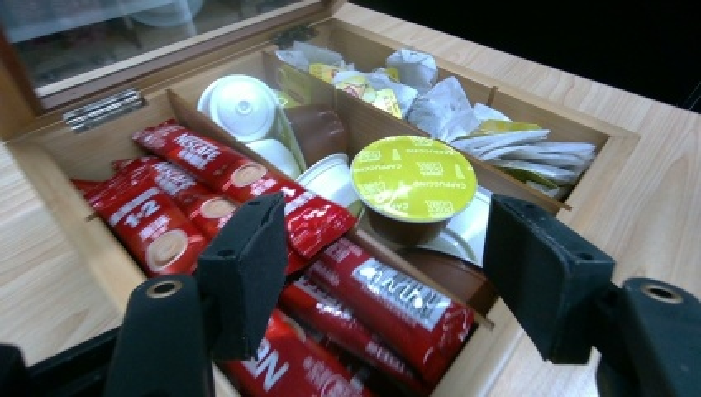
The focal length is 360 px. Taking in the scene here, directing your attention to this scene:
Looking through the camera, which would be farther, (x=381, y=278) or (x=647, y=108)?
(x=647, y=108)

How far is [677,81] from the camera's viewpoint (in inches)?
28.56

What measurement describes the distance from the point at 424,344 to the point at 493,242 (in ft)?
0.154

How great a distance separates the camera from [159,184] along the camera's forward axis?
171mm

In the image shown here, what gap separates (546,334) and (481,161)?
122 mm

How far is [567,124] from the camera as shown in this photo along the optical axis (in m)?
0.198

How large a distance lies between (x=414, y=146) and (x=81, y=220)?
0.141 m

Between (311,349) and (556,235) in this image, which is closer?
(556,235)

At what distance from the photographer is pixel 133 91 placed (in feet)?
0.654

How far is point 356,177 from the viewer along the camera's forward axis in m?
0.150

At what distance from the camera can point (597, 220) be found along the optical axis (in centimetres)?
24.5

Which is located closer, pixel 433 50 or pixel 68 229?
pixel 68 229

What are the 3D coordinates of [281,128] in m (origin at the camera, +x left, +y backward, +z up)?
(0.040, -0.207, 0.041)

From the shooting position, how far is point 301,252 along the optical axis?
0.126 metres

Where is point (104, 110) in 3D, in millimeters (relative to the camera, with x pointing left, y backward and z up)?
(132, -191, 48)

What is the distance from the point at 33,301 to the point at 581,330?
10.06 inches

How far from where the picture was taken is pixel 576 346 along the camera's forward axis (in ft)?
0.201
